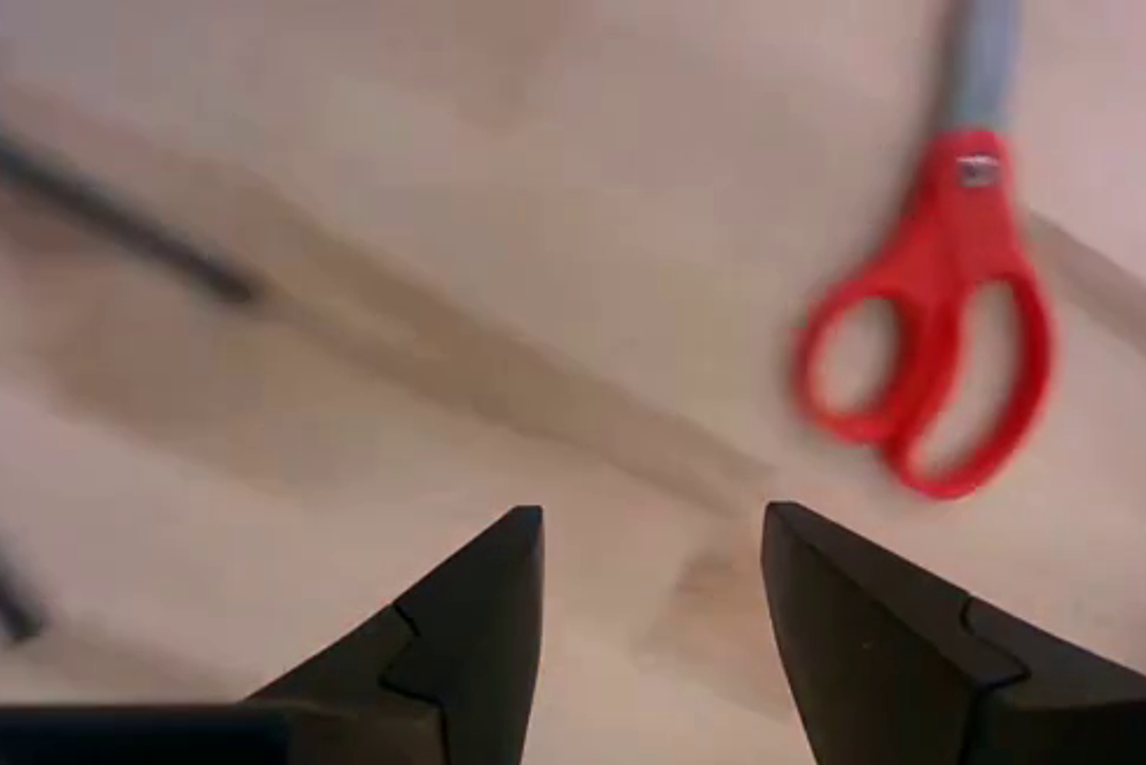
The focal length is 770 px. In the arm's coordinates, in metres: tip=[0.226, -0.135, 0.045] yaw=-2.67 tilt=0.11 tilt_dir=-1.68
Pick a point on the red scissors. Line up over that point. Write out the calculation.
Red scissors: at (953, 253)
Spot straight below the gripper: (630, 433)
Offset right in the picture ≈ 0.066 m
Offset up in the picture ≈ 0.038 m
Picture right, in the arm's axes = (cos(yaw), sin(yaw)) = (cos(-2.67), sin(-2.67)) = (-0.891, -0.454)
Picture up, in the arm's axes = (-sin(yaw), cos(yaw)) = (0.454, -0.891)
Move = offset right × picture right + offset up × picture up = 0.066 × (-0.891, -0.454) + 0.038 × (0.454, -0.891) = (-0.042, -0.064) m
Goal = tip + move = (0.226, -0.135) + (-0.042, -0.064) = (0.184, -0.199) m
Distance to move = √((-0.042)² + (-0.064)²) = 0.077 m
Already lined up (within 0.02 m)? 0.077 ≥ 0.02, so no
